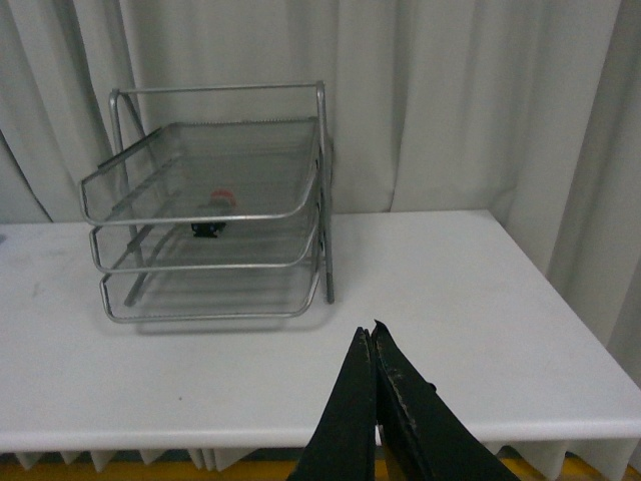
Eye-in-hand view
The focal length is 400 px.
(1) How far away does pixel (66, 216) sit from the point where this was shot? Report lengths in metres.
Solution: Pixel (66, 216) is at a depth of 0.754 metres.
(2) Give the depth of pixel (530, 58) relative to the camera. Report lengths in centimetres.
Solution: The z-distance from the camera to pixel (530, 58) is 61.4 centimetres.
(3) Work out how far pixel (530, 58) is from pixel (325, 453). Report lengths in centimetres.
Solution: Taking depth into account, pixel (530, 58) and pixel (325, 453) are 71.7 centimetres apart.
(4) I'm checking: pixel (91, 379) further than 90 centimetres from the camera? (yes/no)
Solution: no
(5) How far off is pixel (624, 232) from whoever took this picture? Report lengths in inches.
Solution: Pixel (624, 232) has a depth from the camera of 26.1 inches.
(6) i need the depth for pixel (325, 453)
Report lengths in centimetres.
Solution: From where the picture was taken, pixel (325, 453) is about 6.2 centimetres away.
